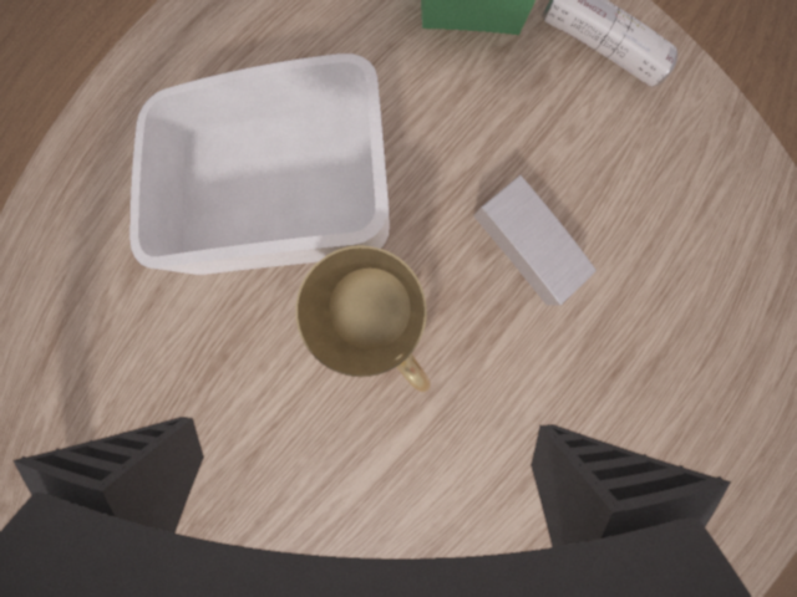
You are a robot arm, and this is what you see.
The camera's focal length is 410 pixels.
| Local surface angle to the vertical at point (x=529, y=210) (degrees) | 90 deg |
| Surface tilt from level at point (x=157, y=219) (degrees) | 90 deg |
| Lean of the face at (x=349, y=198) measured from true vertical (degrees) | 90 deg |
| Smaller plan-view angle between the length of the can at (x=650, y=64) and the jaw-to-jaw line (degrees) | 27 deg |
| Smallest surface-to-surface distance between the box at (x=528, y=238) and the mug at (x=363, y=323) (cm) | 7.7 cm |
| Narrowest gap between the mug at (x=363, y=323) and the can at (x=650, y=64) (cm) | 28.3 cm |
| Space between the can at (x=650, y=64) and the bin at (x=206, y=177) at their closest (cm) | 19.0 cm |
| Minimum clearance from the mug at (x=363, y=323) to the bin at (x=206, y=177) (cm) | 0.5 cm |
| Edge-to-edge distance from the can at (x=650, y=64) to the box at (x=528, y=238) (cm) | 17.4 cm |
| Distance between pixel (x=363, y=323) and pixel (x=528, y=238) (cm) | 14.1 cm |
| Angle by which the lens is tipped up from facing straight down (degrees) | 1 deg |
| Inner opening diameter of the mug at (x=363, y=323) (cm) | 7.1 cm |
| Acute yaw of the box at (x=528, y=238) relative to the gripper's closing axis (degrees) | 49 deg |
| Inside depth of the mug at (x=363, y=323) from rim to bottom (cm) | 8.9 cm |
